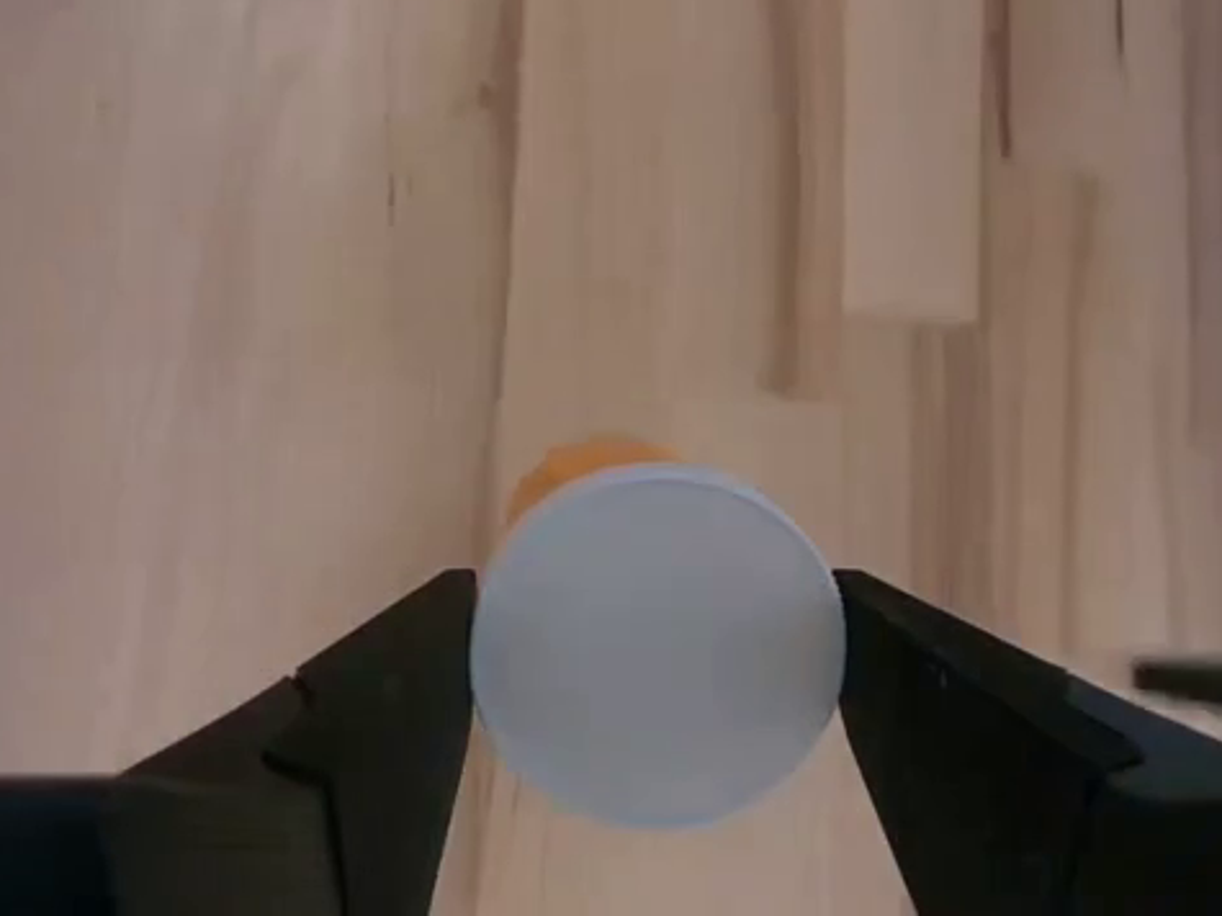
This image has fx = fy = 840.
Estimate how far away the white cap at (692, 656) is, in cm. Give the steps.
Real size ≈ 4.4 cm
Opposite edges: (484, 579), (833, 709)
Size in the image = √((833 - 484)² + (709 - 579)²) = 372 px
Distance from the camera = focal length × real size / size in the image = 840 × 4.4 / 372 = 9.9 cm
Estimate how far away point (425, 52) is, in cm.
22.0
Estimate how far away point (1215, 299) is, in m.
0.253
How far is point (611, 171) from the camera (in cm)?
22.6
